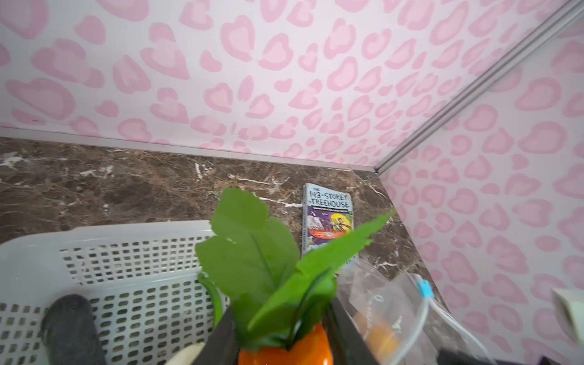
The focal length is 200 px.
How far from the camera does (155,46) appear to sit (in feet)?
1.03

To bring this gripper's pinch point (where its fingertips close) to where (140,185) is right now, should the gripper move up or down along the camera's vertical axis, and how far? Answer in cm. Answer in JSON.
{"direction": "up", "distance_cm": 4.6}

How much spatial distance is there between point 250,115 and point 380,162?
0.56 metres

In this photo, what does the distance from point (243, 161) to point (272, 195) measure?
0.11 metres

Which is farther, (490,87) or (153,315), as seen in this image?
(490,87)

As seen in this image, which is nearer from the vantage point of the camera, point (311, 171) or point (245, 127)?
point (245, 127)

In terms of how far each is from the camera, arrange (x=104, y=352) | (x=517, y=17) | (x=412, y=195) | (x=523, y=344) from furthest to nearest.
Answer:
(x=412, y=195)
(x=523, y=344)
(x=517, y=17)
(x=104, y=352)

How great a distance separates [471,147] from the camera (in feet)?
1.93

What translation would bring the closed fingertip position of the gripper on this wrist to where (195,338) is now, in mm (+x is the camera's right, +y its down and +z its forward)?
(-126, 157, 197)

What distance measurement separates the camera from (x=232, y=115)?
1.476 ft

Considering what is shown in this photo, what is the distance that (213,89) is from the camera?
1.286 ft

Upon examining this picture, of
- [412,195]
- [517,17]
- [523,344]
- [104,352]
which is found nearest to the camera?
[104,352]

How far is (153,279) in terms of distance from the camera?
0.30 m

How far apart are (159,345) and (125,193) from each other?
231 millimetres

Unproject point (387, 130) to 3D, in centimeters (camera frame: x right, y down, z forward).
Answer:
(32.4, -15.2, 64.3)

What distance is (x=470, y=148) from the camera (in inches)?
23.12

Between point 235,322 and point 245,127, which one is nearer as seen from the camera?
point 235,322

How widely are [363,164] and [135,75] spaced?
2.348 feet

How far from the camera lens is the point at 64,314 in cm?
22.7

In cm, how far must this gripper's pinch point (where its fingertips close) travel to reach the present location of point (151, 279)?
29.5

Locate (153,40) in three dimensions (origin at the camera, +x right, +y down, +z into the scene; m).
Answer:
(-0.196, -0.200, 0.307)

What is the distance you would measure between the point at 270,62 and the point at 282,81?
0.05m

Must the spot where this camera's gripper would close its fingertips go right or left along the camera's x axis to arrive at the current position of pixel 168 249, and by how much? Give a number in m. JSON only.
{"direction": "left", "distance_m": 0.155}

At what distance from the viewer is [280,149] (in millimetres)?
580

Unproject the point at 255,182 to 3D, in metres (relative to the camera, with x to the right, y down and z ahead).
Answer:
(-0.070, 0.000, 0.492)

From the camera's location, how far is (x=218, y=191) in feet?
1.44

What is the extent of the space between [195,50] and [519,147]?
76.2 centimetres
